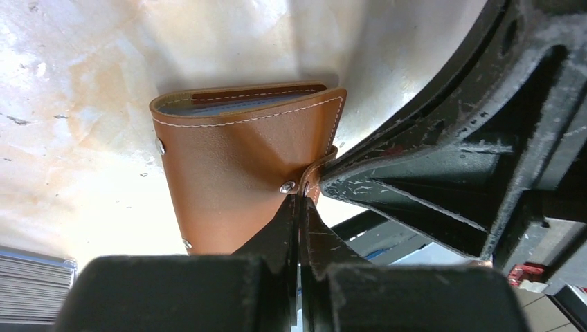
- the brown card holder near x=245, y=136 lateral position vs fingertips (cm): 2.1 left
